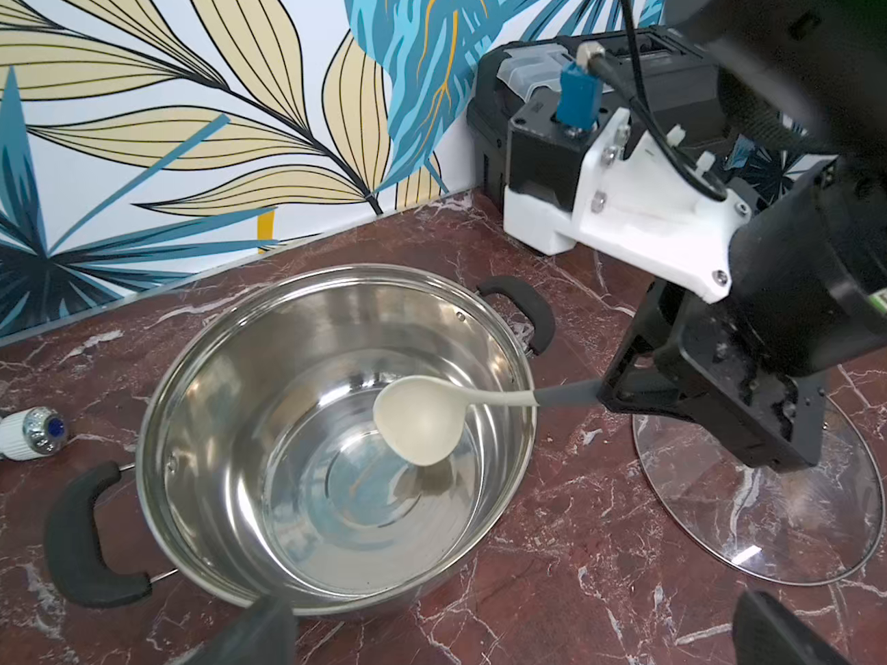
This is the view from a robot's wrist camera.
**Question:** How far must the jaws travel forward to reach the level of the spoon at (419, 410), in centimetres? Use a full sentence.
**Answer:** The approach-axis offset between the TCP and the spoon at (419, 410) is 25.7 cm.

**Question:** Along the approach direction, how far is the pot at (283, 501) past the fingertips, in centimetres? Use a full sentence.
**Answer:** In the gripper's forward direction, the gap from the tips to the pot at (283, 501) measures 23.0 cm.

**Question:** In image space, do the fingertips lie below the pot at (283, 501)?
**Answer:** Yes.

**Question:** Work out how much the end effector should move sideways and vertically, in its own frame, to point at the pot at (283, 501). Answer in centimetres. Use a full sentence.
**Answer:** To center the pot at (283, 501) on the tool axis, the gripper moves 19.3 cm left and 19.4 cm down.

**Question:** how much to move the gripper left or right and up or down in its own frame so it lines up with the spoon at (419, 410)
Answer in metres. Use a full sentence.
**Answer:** The sideways and vertical offset from the gripper's axis to the spoon at (419, 410) is 0.076 m left and 0.126 m down.

